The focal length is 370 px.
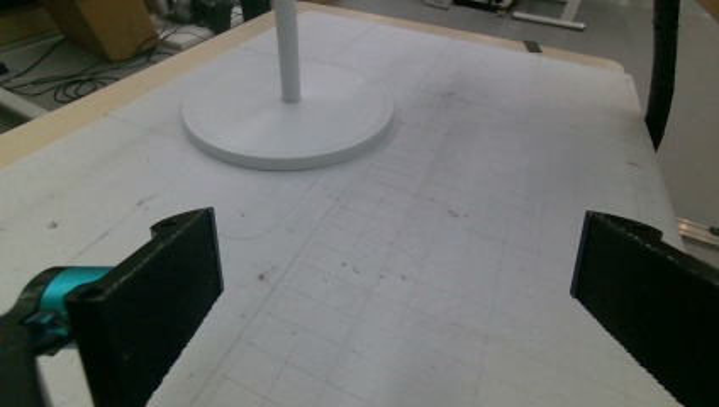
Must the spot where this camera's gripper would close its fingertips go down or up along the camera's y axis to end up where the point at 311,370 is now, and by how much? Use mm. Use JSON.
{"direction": "down", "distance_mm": 79}

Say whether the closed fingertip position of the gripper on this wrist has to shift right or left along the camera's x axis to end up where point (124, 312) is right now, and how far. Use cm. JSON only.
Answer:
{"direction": "left", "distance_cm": 5.0}

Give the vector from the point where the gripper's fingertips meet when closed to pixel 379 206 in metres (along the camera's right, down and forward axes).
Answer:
(0.005, -0.006, 0.170)

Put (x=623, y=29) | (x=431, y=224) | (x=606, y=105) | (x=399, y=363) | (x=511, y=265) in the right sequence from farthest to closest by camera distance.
(x=623, y=29) → (x=606, y=105) → (x=431, y=224) → (x=511, y=265) → (x=399, y=363)

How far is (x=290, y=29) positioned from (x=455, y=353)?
289 mm

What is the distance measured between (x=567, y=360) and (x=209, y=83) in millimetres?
398

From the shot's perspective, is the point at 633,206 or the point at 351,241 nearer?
the point at 351,241

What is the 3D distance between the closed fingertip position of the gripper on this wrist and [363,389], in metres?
0.112

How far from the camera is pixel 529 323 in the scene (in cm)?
21.7

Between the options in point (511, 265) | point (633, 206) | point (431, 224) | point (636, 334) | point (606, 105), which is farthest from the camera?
point (606, 105)

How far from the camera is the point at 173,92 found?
0.396 meters

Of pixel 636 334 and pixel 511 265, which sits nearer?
pixel 636 334

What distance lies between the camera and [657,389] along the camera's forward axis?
19.3 centimetres

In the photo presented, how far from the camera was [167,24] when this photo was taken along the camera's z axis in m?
2.114

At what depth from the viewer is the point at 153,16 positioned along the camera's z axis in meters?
2.123

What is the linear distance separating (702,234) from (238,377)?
1606 mm

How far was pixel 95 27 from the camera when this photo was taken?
5.538 ft

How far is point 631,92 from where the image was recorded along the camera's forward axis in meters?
0.465

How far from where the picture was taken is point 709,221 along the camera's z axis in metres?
1.271

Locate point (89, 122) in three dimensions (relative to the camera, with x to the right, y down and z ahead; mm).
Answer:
(-257, -77, 347)

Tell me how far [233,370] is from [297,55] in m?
0.273

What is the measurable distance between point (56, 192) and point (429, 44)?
0.482 m

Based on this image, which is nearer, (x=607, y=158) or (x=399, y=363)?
(x=399, y=363)

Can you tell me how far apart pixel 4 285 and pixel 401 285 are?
0.236m

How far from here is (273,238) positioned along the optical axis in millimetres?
254

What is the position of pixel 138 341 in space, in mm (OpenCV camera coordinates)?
(-39, 24, 65)

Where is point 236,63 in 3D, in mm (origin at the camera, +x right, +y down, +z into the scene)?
(-154, -175, 458)
